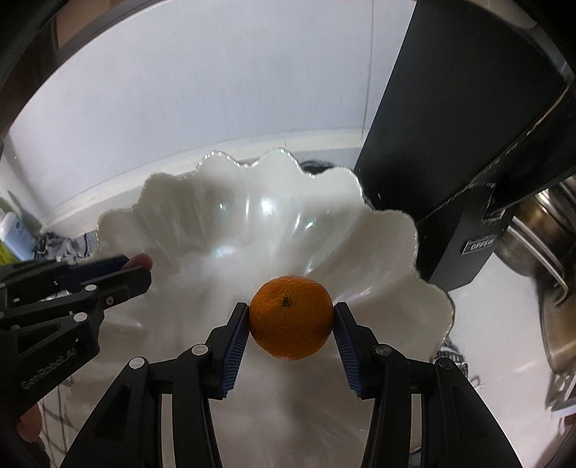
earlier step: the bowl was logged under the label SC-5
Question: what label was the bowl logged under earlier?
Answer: the bowl was logged under SC-5.

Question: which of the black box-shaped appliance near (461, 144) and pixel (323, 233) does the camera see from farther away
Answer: Pixel (323, 233).

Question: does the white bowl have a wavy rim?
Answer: yes, it's scalloped

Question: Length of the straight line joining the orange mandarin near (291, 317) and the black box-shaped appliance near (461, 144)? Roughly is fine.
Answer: Roughly 12 centimeters.

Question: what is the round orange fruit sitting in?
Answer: the round orange fruit is in the white bowl.

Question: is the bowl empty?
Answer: no, there's a fruit in it

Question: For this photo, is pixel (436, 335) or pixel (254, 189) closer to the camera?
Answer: Pixel (436, 335).

